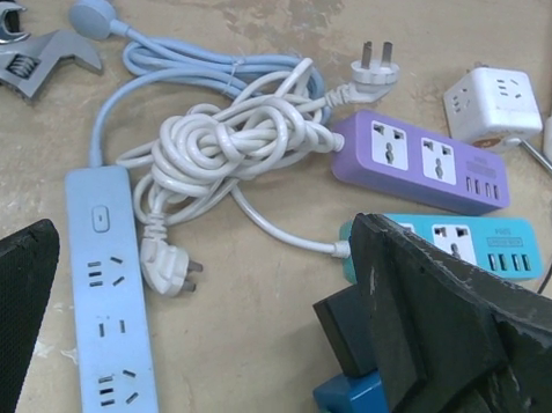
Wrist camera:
Q1. To move the purple power strip farther from the frame's centre, would a left or right pan of the camera help?
A1. left

Q2. For a person standing where the camera is and facing the same way, which hand, right or left, is farther from the purple power strip?
A2. left

